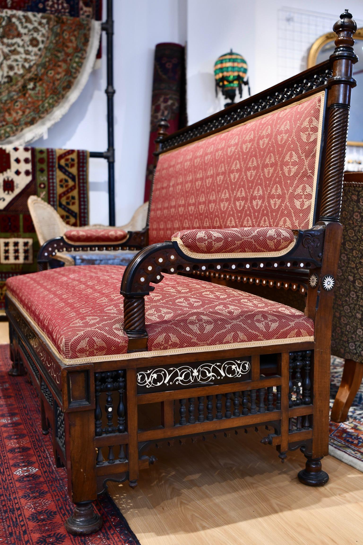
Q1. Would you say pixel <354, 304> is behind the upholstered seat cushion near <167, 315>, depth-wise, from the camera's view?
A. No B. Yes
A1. B

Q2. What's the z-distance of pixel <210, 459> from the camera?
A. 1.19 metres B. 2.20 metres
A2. B

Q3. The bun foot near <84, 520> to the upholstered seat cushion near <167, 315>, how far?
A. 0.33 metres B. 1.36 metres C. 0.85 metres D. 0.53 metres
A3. D

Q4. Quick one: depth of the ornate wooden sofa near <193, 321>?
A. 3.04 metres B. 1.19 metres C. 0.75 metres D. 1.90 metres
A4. D

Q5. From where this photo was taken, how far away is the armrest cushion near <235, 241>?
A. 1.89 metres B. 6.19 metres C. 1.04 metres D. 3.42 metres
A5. A

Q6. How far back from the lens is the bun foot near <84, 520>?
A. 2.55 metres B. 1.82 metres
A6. B

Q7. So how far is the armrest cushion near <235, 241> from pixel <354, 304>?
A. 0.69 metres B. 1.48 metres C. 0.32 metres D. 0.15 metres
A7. A

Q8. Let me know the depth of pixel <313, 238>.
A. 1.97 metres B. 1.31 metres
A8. A

